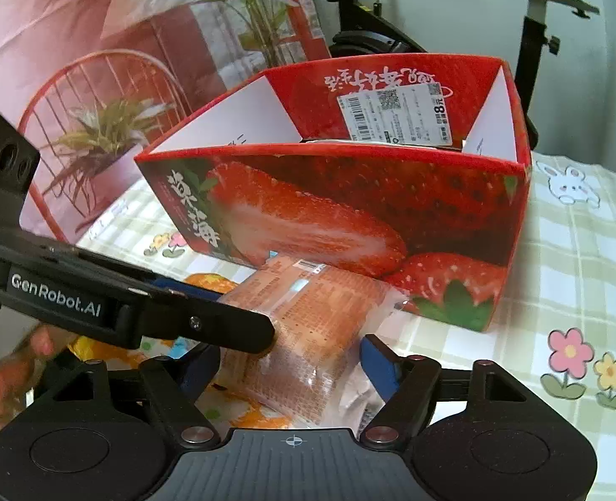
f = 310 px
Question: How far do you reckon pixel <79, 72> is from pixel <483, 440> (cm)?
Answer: Looks like 75.4 cm.

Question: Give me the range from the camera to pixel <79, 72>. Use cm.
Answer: The camera is 43.7 cm from pixel <79, 72>.

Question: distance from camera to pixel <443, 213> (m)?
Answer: The depth is 0.140 m.

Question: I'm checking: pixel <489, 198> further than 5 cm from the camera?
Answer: Yes.

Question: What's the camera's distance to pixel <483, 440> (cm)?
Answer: Depth: 4.7 cm.

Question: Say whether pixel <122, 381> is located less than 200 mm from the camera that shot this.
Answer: Yes.

